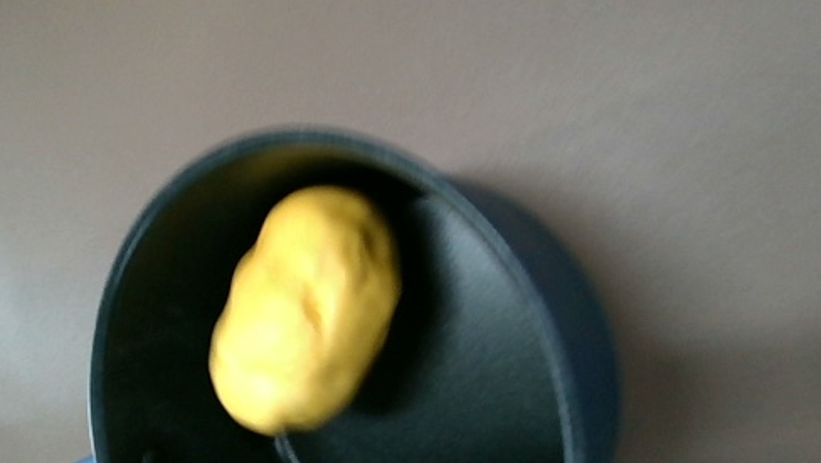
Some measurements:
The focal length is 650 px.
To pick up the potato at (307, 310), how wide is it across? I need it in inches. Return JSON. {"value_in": 2.4}
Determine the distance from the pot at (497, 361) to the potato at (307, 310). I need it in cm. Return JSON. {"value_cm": 7.4}
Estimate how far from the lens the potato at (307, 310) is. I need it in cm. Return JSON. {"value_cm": 22.3}
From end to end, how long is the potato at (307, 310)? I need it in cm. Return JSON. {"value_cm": 9.4}
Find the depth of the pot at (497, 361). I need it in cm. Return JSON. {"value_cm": 24.3}
